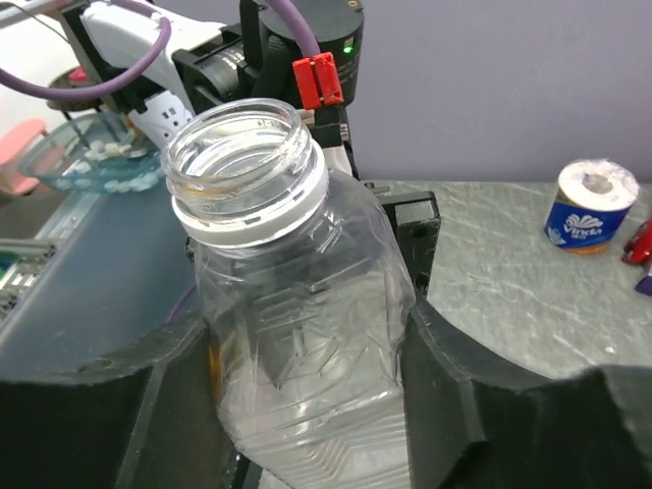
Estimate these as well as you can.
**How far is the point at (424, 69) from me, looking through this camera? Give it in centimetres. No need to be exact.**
Close to 65 centimetres.

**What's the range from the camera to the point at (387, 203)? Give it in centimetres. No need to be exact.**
Approximately 19 centimetres.

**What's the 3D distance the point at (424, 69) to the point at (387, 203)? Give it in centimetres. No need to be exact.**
Close to 54 centimetres.

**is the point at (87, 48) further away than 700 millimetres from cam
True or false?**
False

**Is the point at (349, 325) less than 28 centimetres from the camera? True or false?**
True

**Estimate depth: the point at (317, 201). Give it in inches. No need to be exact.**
It's about 5 inches away.

